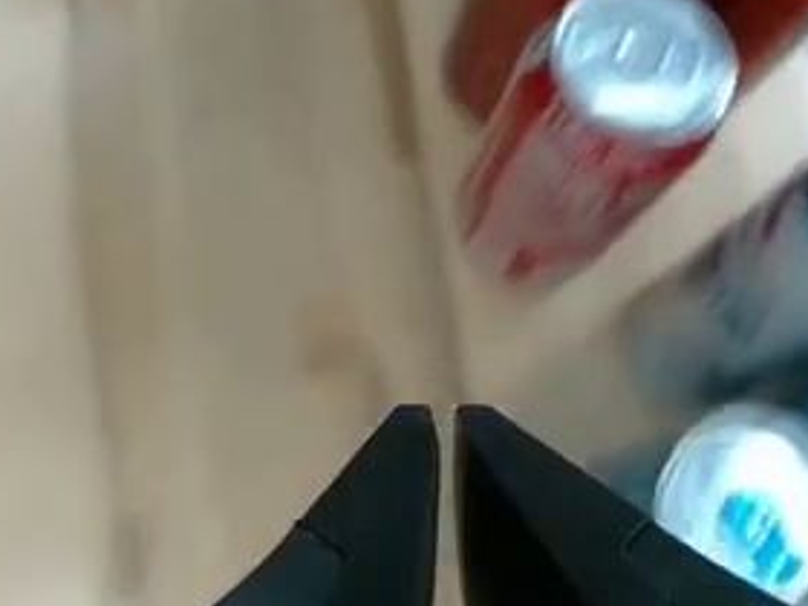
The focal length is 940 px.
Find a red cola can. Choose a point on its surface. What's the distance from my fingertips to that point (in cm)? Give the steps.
Where the fingertips would meet: at (462, 453), depth ≈ 10.9 cm
Red cola can: at (613, 111), depth ≈ 27.3 cm
Ahead = object depth − fingertip depth = 27.3 − 10.9 = 16.4 cm
Right of the fingertips ≈ 6.0 cm
Down from the fingertips ≈ -7.2 cm
Straight-line distance = √(ahead² + right² + down²) = √(16.4² + 6.0² + (-7.2)²) = 18.9 cm
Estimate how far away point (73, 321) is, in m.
0.40
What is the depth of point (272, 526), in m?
0.39
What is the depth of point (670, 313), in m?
0.34
